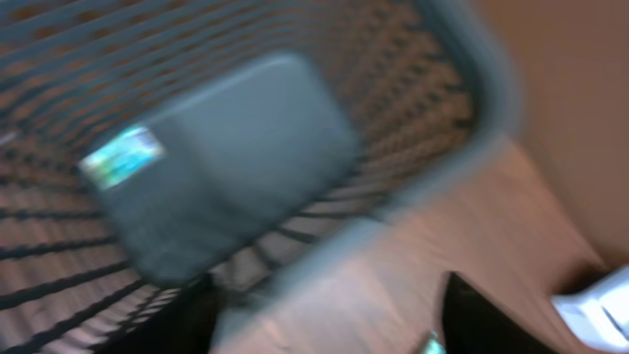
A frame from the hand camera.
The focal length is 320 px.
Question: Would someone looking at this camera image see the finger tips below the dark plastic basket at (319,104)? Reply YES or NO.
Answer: YES

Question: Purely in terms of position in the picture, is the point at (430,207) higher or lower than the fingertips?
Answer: higher

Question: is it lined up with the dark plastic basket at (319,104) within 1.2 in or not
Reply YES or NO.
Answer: NO

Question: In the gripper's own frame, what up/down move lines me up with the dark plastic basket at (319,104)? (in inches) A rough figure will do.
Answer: down: 2 in

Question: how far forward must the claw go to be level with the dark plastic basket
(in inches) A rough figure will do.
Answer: roughly 17 in

